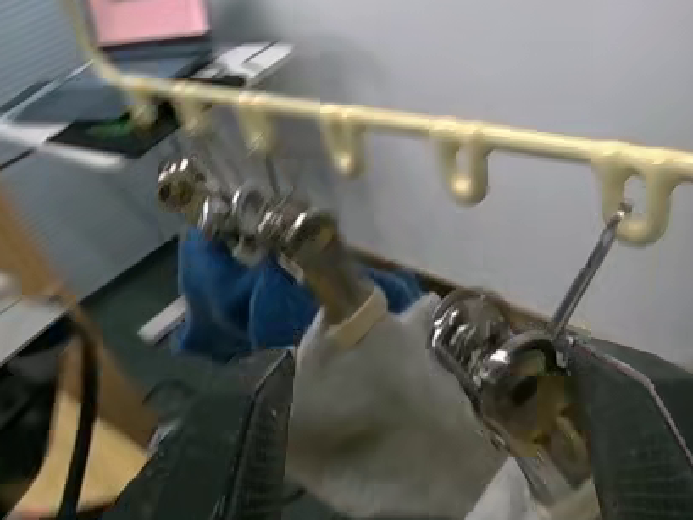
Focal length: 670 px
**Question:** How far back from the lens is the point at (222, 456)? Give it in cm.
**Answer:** 6.9 cm or so.

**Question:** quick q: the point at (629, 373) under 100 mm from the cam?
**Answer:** yes

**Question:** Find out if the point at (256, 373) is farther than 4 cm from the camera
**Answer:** yes

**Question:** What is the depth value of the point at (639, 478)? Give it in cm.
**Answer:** The depth is 7.4 cm.

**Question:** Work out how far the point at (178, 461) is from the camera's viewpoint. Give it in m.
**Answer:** 0.070 m from the camera.

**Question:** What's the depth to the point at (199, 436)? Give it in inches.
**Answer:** Somewhere near 2.9 in.

